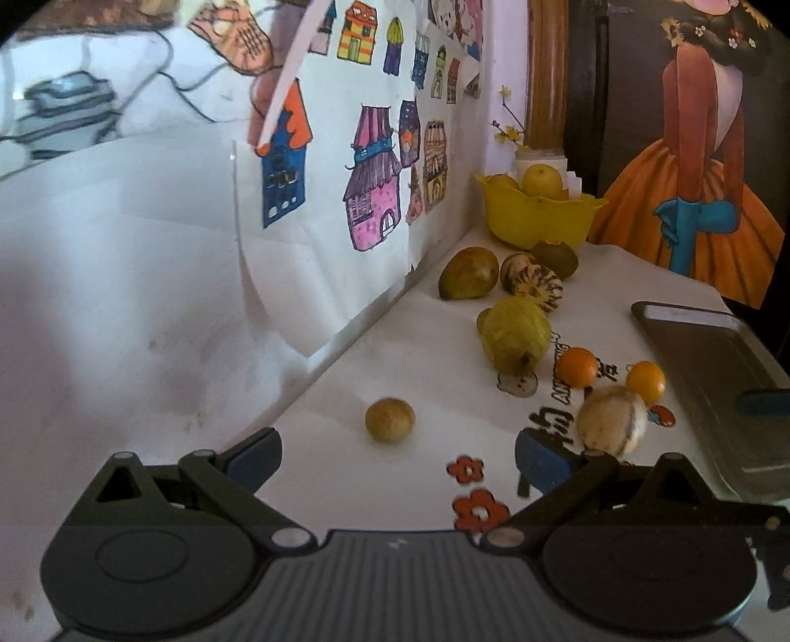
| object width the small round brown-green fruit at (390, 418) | 3 centimeters |
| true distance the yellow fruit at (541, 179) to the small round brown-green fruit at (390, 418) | 38 centimeters |
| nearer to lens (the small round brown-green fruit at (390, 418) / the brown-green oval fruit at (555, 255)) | The small round brown-green fruit |
